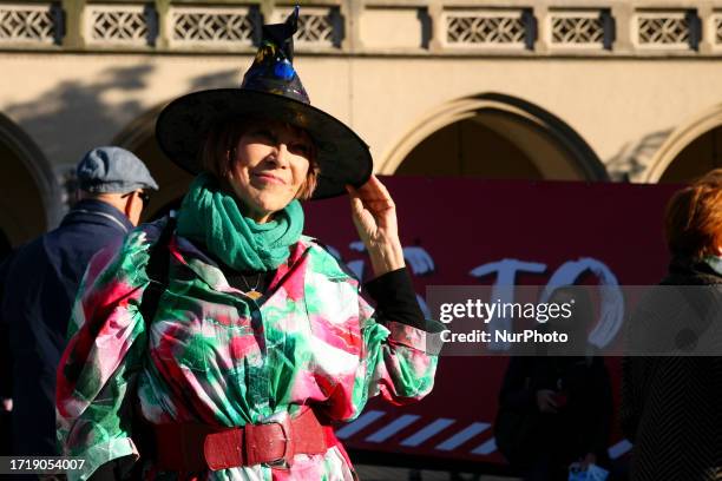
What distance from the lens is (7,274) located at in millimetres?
5406

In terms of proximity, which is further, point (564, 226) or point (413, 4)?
point (413, 4)

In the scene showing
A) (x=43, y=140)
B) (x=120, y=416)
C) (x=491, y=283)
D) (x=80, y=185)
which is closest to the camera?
(x=120, y=416)

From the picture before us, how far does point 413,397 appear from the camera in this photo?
3604 millimetres

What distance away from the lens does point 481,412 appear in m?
10.0

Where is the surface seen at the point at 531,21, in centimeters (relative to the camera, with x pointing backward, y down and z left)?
(-1653, -236, -184)

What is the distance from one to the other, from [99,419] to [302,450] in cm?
44

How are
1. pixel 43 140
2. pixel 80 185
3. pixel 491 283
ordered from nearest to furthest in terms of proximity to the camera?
1. pixel 80 185
2. pixel 491 283
3. pixel 43 140

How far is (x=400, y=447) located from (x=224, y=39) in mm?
7185

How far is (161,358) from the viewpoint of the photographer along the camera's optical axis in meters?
3.27

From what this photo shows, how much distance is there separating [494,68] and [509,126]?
0.84 metres

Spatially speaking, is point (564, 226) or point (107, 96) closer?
point (564, 226)

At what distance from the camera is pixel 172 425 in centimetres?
329

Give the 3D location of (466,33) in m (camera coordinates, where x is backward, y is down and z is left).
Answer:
(-16.48, -2.22, -1.13)

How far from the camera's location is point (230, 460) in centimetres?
325

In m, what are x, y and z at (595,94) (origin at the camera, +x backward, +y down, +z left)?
(-16.61, -1.58, -2.53)

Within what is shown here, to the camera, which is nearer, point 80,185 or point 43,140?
point 80,185

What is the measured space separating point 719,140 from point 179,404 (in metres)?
16.1

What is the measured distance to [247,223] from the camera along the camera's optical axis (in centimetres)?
335

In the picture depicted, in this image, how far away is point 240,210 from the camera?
3428mm

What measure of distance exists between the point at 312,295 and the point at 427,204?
7.19 meters

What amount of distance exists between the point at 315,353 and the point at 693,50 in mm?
13989

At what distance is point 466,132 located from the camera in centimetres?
1877
